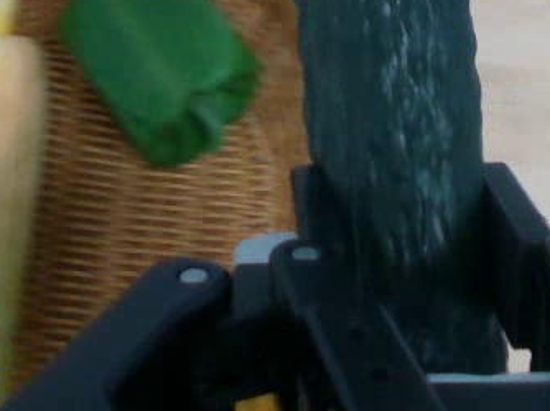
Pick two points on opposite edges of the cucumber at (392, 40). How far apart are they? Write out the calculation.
Actual size ≈ 3.1 cm
Opposite edges: (299, 52), (473, 31)
Size in the image = √((473 - 299)² + (52 - 31)²) = 175 px
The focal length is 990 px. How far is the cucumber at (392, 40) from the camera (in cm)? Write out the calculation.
Depth = focal length × actual size / size in the image = 990 × 3.1 / 175 = 17.5 cm
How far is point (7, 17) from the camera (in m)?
0.434
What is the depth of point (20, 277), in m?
0.401
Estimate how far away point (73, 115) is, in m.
0.452
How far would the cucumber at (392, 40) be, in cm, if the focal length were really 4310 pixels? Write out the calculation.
Depth = focal length × actual size / size in the image = 4310 × 3.1 / 175 = 76.3 cm
